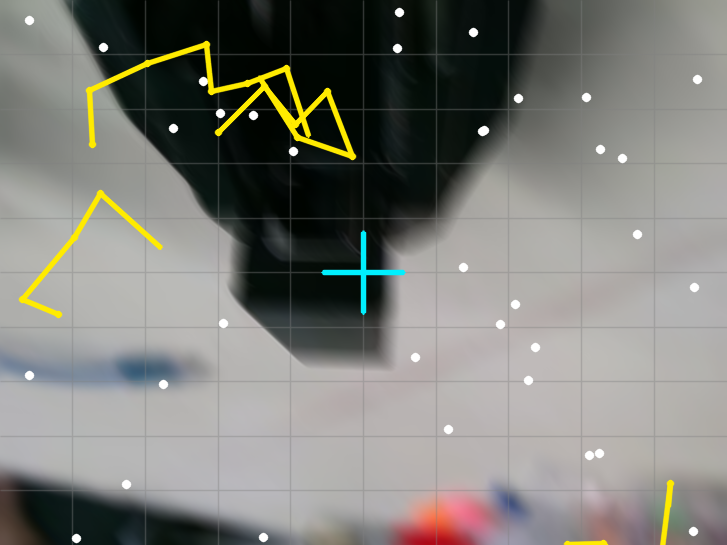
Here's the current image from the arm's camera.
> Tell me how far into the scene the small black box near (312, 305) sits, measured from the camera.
7.0cm.
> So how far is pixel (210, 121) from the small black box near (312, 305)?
2.6cm.
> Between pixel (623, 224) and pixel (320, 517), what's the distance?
48.3cm.
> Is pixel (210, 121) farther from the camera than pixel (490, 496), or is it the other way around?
Pixel (490, 496).
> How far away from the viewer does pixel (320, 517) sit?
53.7cm.
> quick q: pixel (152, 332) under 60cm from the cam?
Yes.
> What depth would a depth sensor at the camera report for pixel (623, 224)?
15.2cm.
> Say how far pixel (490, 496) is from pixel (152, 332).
29.5cm.
